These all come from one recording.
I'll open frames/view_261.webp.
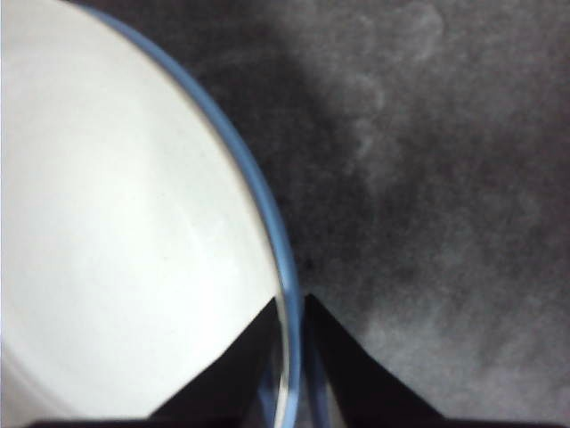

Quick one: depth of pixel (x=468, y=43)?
Approximately 3.9 inches.
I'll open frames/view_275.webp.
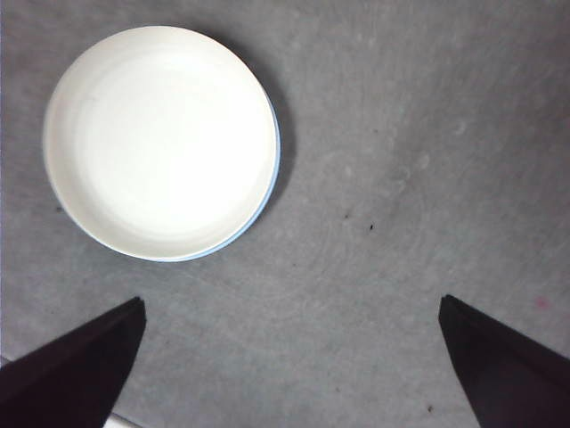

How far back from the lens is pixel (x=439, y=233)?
I'd say 14.1 inches.
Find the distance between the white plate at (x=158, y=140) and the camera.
The depth is 14.7 inches.
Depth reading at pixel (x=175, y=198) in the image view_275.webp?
Maybe 14.5 inches.
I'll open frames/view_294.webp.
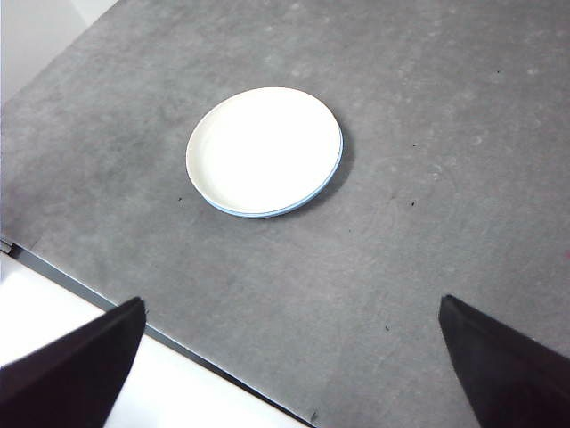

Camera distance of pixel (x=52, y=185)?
Approximately 23.8 inches.
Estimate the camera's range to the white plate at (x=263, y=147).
The camera is 21.3 inches from the white plate at (x=263, y=147).
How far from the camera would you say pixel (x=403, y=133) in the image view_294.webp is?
Around 20.4 inches.
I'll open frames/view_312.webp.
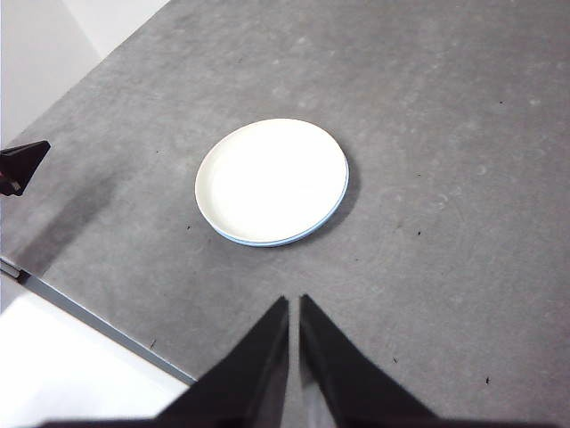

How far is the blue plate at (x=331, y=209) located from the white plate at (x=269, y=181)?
I get 4.4 inches.
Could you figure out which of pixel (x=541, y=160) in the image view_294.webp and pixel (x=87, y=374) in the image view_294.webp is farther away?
Pixel (x=541, y=160) in the image view_294.webp is further away.
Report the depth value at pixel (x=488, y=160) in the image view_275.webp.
14.1 inches, roughly.
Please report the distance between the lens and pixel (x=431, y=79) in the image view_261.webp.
I'd say 4.1 inches.
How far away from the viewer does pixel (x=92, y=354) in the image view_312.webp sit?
Estimated at 18.4 inches.
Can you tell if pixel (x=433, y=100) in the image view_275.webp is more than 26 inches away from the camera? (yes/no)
no
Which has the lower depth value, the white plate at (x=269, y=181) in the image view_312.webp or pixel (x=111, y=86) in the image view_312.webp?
the white plate at (x=269, y=181) in the image view_312.webp
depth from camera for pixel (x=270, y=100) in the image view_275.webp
Approximately 14.9 inches.
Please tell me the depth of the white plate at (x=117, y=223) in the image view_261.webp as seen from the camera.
6.0 inches from the camera.
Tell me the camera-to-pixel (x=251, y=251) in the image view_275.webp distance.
Approximately 14.6 inches.
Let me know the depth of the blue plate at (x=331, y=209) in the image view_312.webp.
I'd estimate 18.8 inches.
